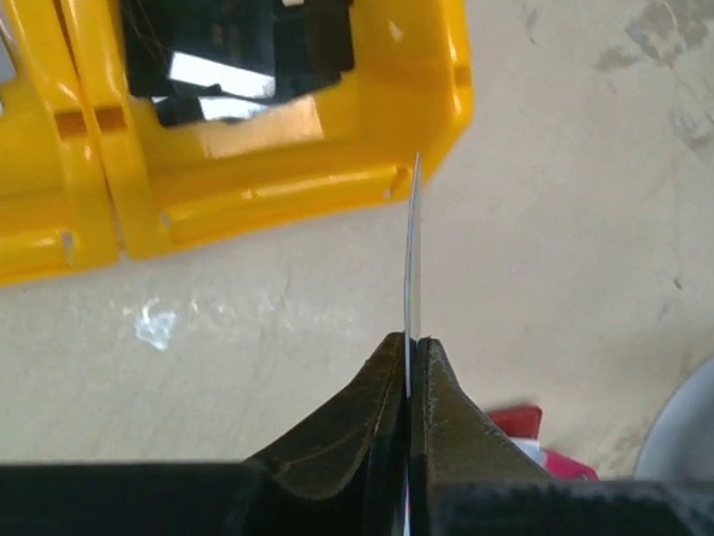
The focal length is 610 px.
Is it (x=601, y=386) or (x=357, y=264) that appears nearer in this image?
(x=357, y=264)

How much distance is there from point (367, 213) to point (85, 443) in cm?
15.9

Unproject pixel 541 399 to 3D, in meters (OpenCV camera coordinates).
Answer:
(0.122, 0.086, 0.390)

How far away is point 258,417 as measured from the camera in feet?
1.025

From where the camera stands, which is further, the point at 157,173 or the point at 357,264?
the point at 357,264

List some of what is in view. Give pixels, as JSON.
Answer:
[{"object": "thin credit card", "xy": [411, 258]}]

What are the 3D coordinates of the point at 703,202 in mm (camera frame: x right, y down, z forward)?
(242, -46, 394)

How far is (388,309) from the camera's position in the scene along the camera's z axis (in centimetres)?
32.2

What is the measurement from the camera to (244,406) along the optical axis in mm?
308

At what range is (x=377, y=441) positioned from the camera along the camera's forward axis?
0.084 meters

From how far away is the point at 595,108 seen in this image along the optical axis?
33.3 cm

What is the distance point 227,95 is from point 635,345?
322 mm

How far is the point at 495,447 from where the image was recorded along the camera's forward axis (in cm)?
8.0

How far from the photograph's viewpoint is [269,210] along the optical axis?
236 millimetres

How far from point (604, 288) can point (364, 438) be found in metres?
0.337

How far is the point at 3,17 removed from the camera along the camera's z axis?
219 mm

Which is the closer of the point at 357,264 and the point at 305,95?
the point at 305,95

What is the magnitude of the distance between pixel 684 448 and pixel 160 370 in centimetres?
41.5
